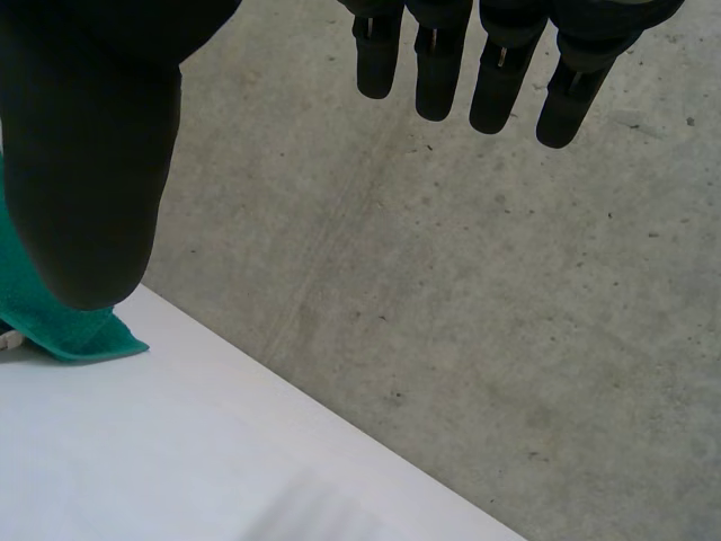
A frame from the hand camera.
How do pixel (257,516) and pixel (530,271) compare, which is closer to the camera? Return JSON.

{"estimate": "pixel (257,516)"}

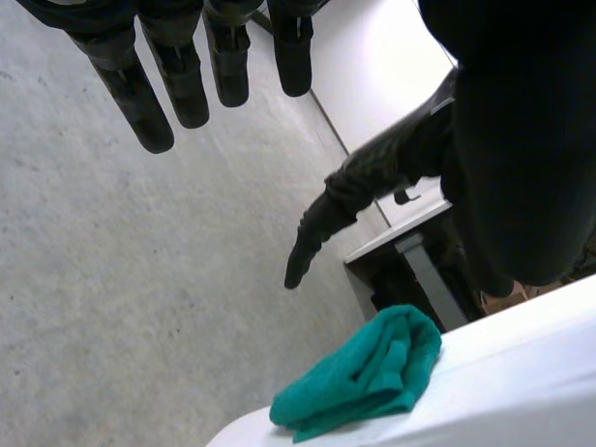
How do pixel (390,400) and pixel (379,291) compare, which is closer to the camera? Return JSON.

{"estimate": "pixel (390,400)"}

